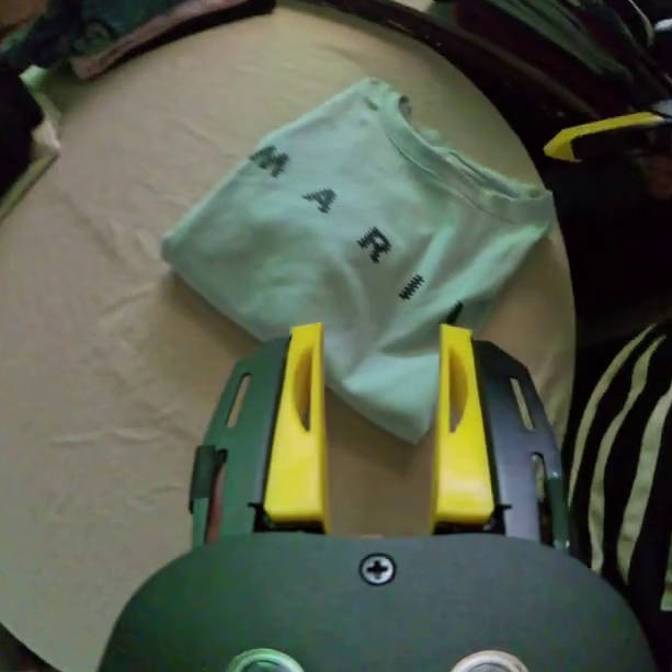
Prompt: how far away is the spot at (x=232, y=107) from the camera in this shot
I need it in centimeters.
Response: 22.4 cm.

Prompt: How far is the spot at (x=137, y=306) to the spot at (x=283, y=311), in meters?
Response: 0.099 m.

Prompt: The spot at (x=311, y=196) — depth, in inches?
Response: 7.5 in.

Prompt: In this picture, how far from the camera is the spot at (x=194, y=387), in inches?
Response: 6.9 in.

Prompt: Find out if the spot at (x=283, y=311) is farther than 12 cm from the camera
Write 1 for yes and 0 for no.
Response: 1

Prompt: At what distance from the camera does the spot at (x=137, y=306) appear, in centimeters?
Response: 18.1 cm.

